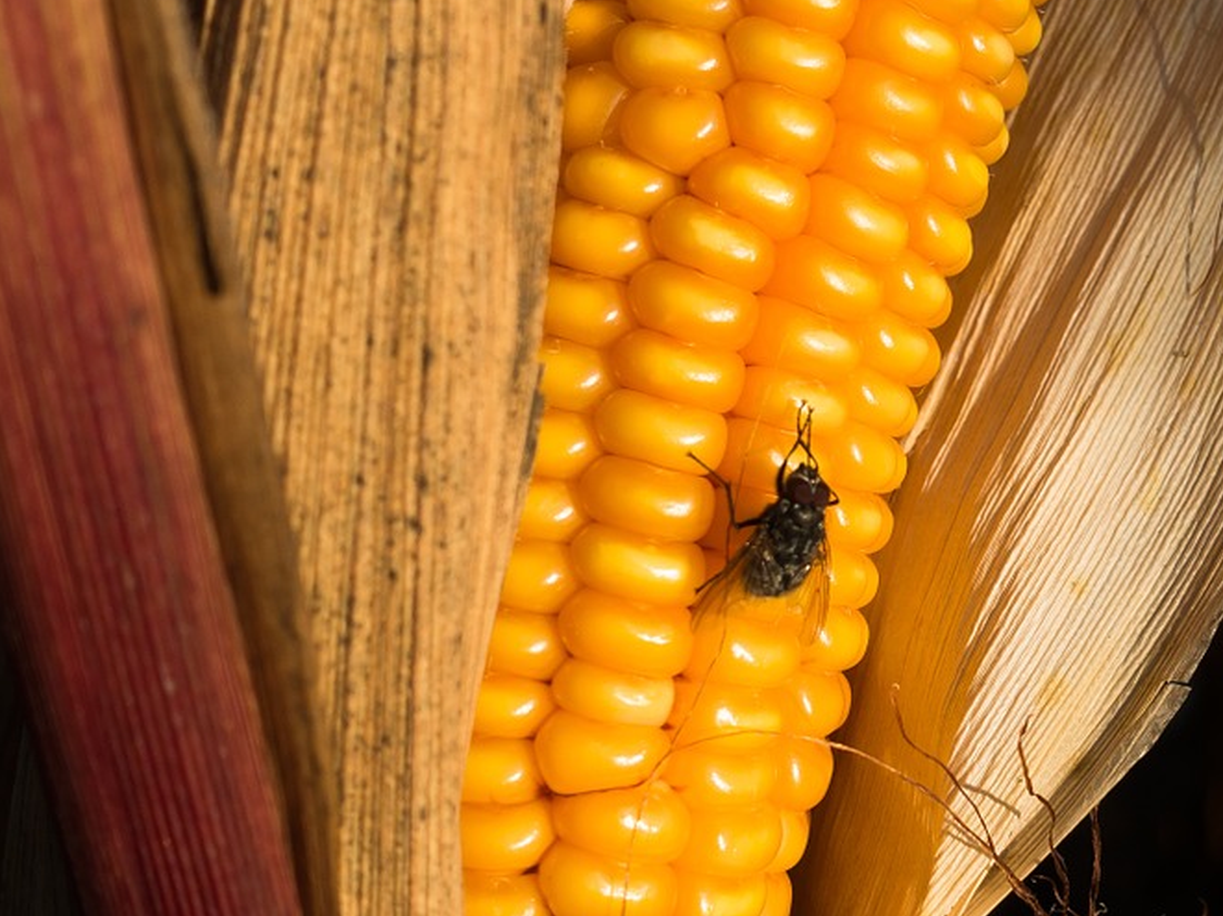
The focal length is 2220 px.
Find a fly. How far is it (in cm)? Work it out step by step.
Pixel: (781, 532)
Endpoints: (752, 596), (811, 411)
Size in pixels = sqrt((811 - 752)**2 + (596 - 411)**2) = 194 px
True size ~ 1.3 cm
Depth = focal length * true size / size in pixels = 2220 * 1.3 / 194 = 14.9 cm
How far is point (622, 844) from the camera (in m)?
0.148
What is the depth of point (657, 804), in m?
0.150
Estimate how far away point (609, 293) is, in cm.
15.3
